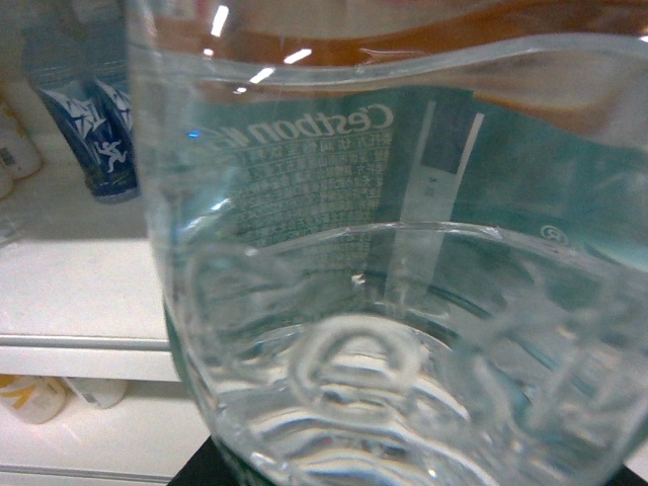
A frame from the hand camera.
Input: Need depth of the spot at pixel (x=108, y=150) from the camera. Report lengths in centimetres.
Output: 47.3 cm
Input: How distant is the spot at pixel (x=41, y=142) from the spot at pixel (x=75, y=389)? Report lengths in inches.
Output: 14.4 in
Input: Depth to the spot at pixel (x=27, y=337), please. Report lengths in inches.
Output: 13.4 in
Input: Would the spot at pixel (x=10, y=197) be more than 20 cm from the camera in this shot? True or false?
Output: True
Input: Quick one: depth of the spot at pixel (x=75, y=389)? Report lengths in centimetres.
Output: 57.4 cm
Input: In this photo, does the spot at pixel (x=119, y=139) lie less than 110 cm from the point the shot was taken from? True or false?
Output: True
